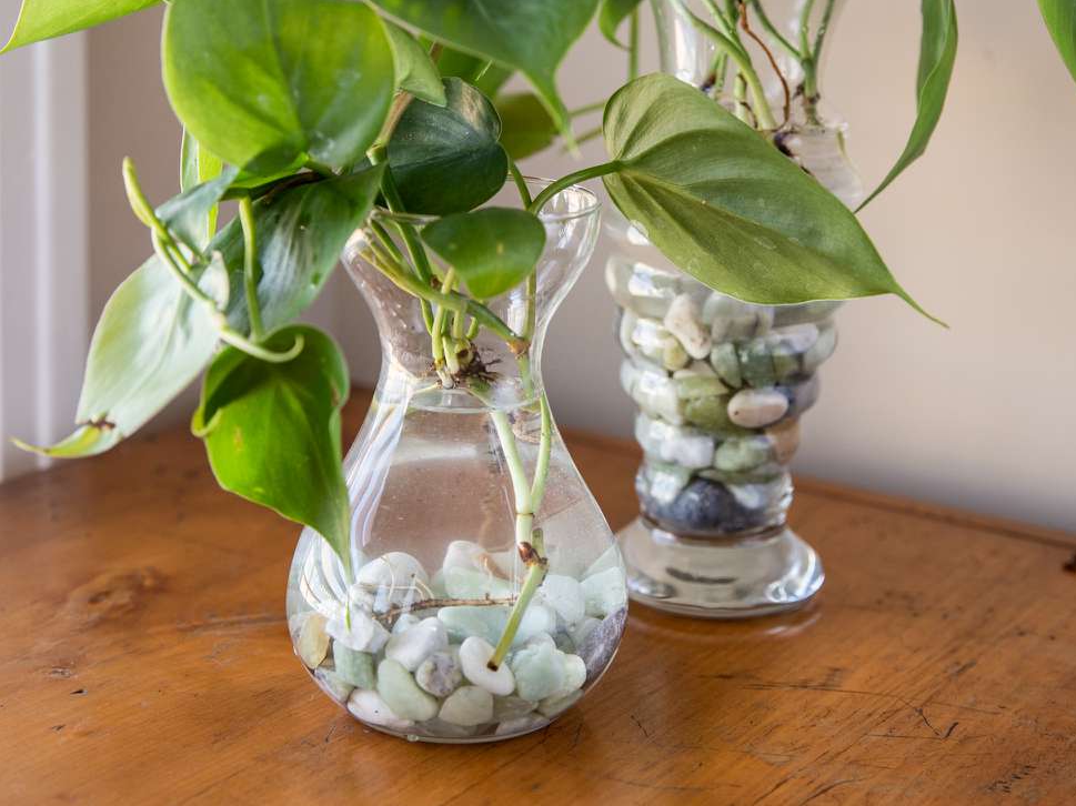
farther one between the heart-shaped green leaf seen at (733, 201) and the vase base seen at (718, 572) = The vase base.
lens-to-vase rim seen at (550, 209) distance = 74.4 centimeters.
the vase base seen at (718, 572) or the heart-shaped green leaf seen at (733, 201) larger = The heart-shaped green leaf.
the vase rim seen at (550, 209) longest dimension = 7.1 centimeters.
